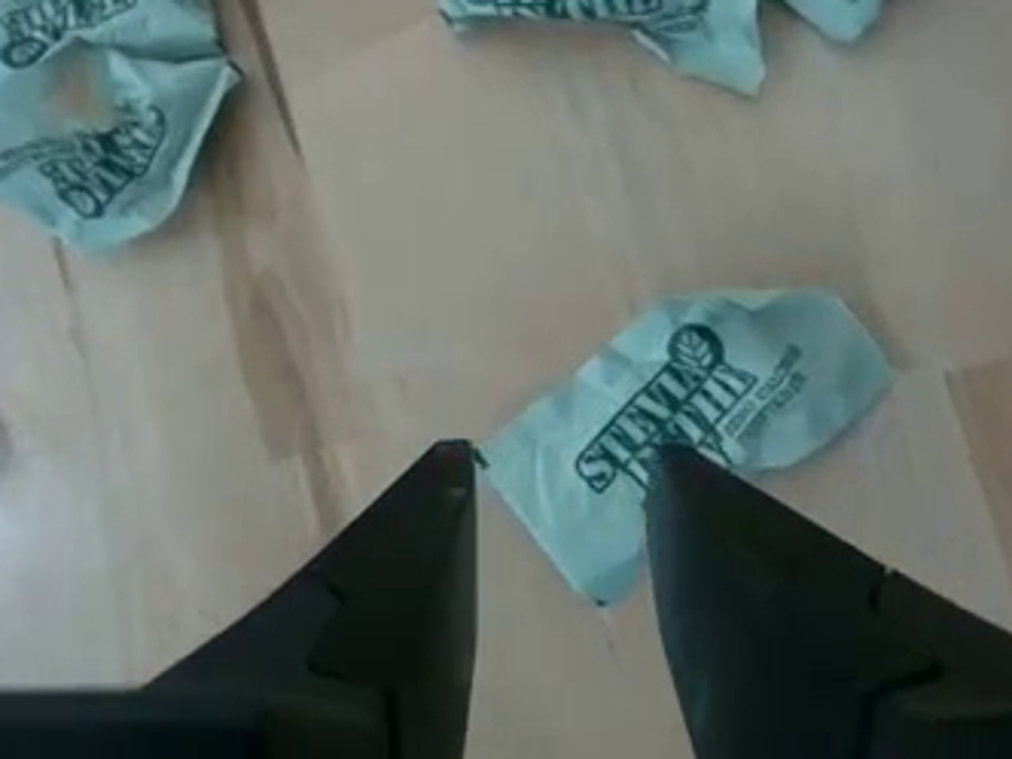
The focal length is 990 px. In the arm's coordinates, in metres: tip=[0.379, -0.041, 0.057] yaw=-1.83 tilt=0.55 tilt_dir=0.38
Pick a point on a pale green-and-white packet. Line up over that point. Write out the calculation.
Pale green-and-white packet: at (742, 370)
Where the gripper would land: (644, 459)
Error right in the picture ~ 0.016 m
Error up in the picture ~ 0.014 m
Picture right, in the arm's axes = (cos(yaw), sin(yaw)) = (cos(-1.83), sin(-1.83)) = (-0.256, -0.967)
Picture up, in the arm's axes = (-sin(yaw), cos(yaw)) = (0.967, -0.256)
Move = error right * picture right + error up * picture up = 0.016 * (-0.256, -0.967) + 0.014 * (0.967, -0.256) = (0.009, -0.019) m
New position = tip + move = (0.379, -0.041) + (0.009, -0.019) = (0.388, -0.060) m
Distance to move = sqrt(0.009**2 + (-0.019)**2) = 0.021 m
Lined up before the move (within 0.02 m)? 0.021 >= 0.02, so no
